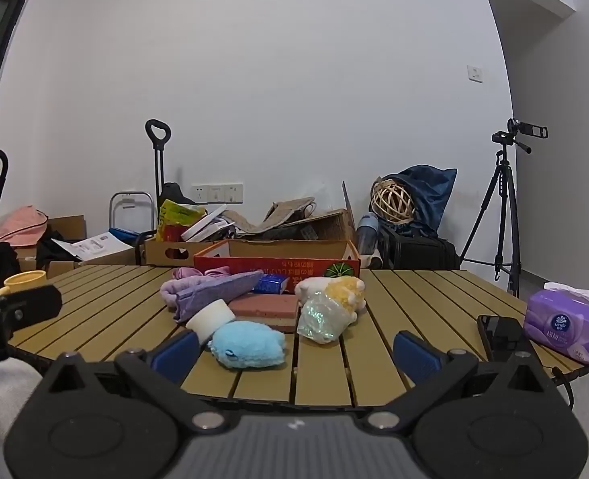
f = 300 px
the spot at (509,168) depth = 0.95 m
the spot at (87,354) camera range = 0.30 m
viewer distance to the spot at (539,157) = 1.79 m
